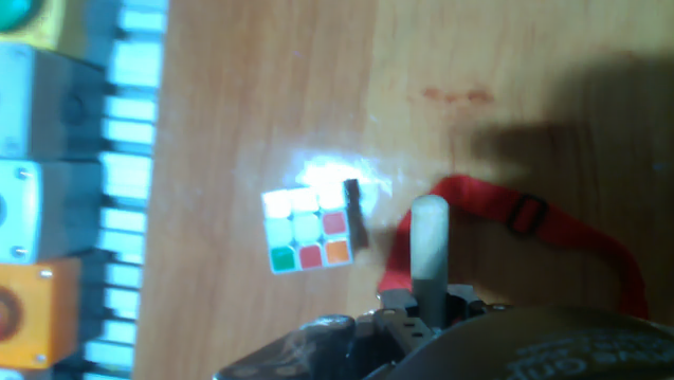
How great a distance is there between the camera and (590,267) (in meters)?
0.345

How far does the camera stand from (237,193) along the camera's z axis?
0.373 metres

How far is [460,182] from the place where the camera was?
347 millimetres

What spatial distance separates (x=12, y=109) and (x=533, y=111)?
35.1 centimetres

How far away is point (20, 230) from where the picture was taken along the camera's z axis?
0.318m

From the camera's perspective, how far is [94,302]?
383 millimetres

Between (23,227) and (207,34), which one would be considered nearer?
(23,227)

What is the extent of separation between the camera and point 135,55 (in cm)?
38.3

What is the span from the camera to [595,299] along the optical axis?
1.133 ft

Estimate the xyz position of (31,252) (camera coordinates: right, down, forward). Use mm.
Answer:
(-202, 41, 320)

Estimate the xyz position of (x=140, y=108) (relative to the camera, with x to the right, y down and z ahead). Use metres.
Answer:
(-0.155, -0.064, 0.383)

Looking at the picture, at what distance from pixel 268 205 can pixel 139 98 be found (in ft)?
0.510

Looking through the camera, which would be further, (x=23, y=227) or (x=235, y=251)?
(x=235, y=251)

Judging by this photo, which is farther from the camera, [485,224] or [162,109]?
[162,109]

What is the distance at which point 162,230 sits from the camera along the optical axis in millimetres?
381

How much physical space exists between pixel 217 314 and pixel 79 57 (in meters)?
0.217

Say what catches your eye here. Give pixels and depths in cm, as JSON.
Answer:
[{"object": "drumstick", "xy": [429, 249], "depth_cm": 16.1}, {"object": "red strap", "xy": [549, 230], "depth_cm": 34.2}]

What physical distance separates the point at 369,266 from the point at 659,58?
253 millimetres
